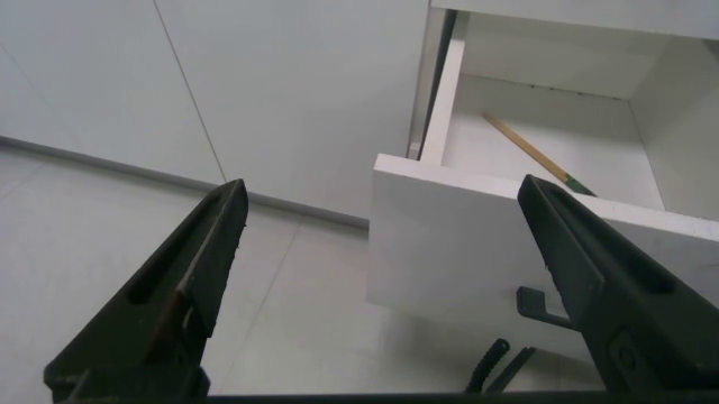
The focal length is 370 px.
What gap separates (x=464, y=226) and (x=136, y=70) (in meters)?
0.642

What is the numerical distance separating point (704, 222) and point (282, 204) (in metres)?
0.809

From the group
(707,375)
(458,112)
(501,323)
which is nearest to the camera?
(707,375)

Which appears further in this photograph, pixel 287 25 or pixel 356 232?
pixel 356 232

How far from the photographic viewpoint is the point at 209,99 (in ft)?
2.112

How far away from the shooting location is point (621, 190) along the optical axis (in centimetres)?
48.2

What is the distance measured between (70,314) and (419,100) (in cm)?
82.8

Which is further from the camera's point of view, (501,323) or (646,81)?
(646,81)

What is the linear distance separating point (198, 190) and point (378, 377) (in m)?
0.654

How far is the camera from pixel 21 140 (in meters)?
0.932

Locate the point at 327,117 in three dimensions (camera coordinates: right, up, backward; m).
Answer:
(-0.045, 0.144, -0.602)

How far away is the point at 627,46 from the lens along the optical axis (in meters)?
0.544

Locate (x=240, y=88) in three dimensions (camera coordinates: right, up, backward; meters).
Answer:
(-0.188, 0.193, -0.604)

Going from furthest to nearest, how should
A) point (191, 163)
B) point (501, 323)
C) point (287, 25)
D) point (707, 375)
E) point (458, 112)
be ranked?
point (191, 163) > point (458, 112) > point (287, 25) > point (501, 323) > point (707, 375)

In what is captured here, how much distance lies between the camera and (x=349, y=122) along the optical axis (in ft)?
1.962

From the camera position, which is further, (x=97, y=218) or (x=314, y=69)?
(x=97, y=218)

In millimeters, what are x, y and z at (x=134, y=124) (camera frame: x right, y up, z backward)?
(-452, 167, -750)

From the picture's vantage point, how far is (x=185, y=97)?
0.655 metres

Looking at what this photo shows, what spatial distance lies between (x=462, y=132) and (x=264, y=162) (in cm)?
38.3

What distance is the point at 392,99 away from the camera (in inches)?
21.41

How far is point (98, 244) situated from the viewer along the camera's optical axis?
2.877ft

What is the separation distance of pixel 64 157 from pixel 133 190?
263 millimetres

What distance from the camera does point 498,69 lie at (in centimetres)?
62.9
